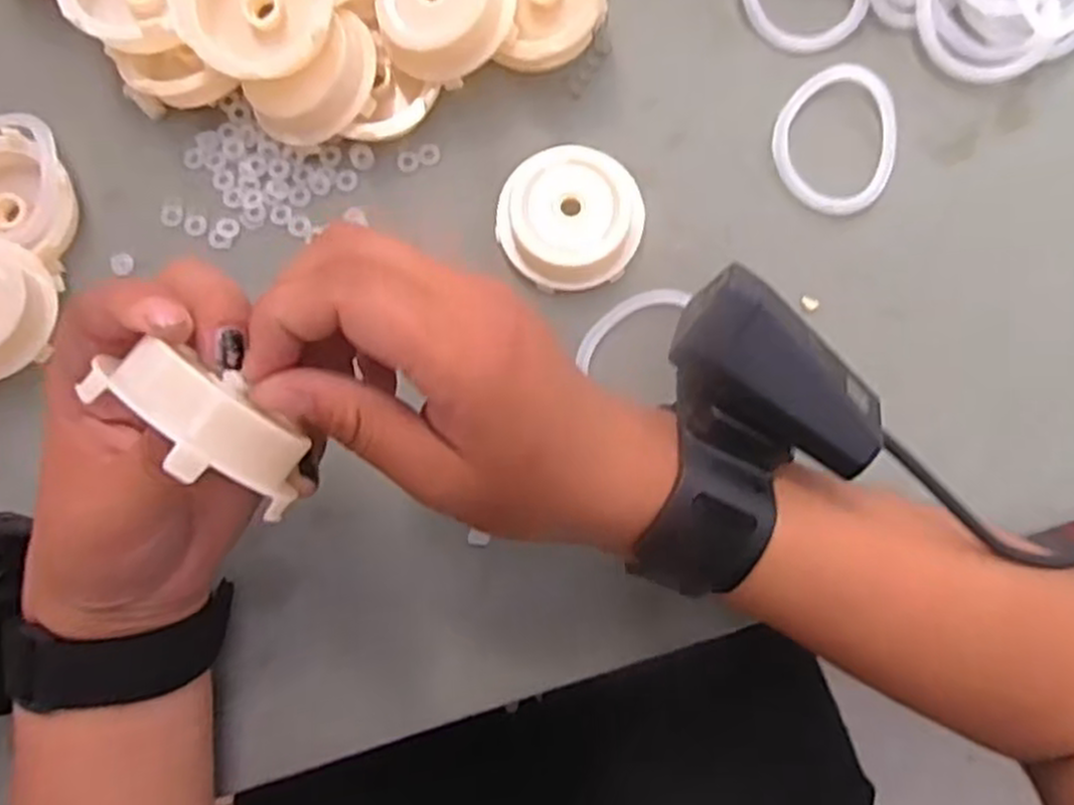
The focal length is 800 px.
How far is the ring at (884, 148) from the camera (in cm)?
33.3
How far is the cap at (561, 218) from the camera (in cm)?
32.4
